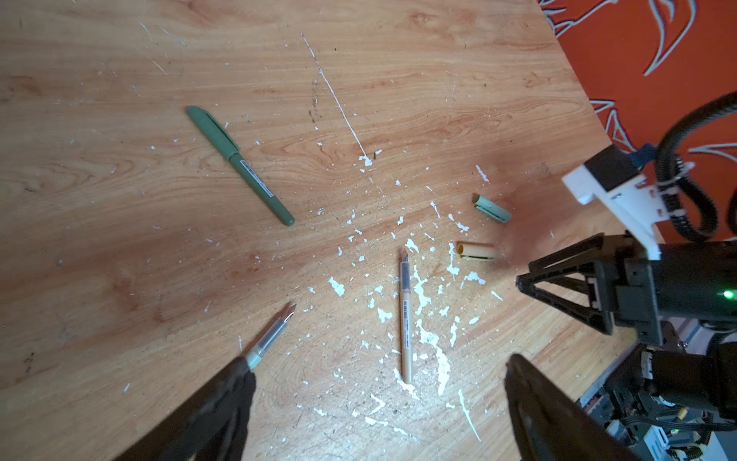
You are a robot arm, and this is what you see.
> If I poke the dark green pen at <205, 122> on its left side, will it slide toward the centre of the photo?
[A] no
[B] yes
[B] yes
> After a horizontal mirror of the image, is the tan pen at <405, 290> found to the right or left of the dark green pen at <205, 122>?
[A] right
[B] left
[B] left
